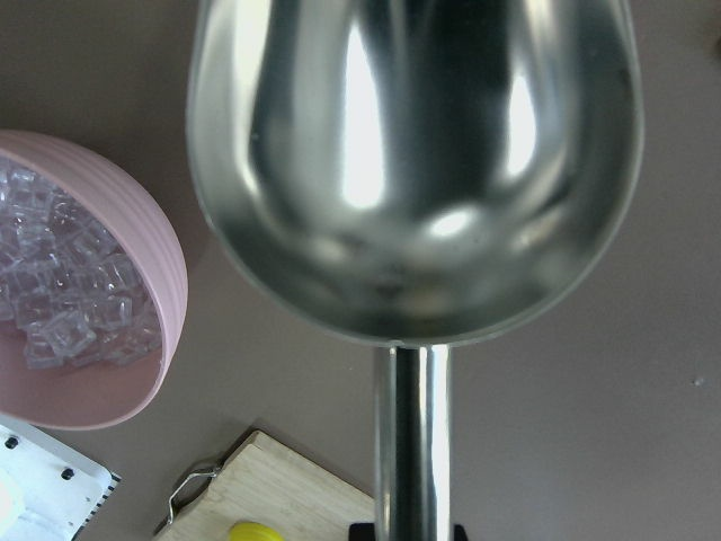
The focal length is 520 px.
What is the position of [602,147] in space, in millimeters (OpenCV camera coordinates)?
(52, -26, 112)

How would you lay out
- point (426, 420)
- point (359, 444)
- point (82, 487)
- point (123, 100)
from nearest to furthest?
point (426, 420), point (123, 100), point (359, 444), point (82, 487)

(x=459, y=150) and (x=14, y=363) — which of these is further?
(x=14, y=363)

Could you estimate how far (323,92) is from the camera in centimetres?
11.0

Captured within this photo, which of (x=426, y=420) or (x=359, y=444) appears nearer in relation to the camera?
(x=426, y=420)

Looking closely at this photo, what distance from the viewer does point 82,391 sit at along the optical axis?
0.361 metres

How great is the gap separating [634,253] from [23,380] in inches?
16.38

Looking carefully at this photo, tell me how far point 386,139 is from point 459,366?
1.001 ft

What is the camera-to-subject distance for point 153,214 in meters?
0.306

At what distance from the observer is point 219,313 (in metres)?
0.401

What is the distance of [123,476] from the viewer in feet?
1.717

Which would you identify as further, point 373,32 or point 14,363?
point 14,363

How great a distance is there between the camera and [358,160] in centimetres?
11.0

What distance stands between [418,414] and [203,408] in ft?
1.301

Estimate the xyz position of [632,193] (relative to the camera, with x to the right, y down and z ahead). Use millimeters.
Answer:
(158, -44, 304)

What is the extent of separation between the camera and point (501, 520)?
1.532 feet

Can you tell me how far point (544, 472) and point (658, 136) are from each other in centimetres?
28.0

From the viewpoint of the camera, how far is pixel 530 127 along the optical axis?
109 millimetres

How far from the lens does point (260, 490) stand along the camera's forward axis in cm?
47.3

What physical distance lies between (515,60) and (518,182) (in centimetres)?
2.5

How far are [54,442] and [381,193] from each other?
0.535 m

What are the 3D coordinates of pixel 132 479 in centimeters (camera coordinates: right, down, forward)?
(-23.1, 21.2, 52.4)

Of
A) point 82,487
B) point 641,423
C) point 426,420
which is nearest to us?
point 426,420
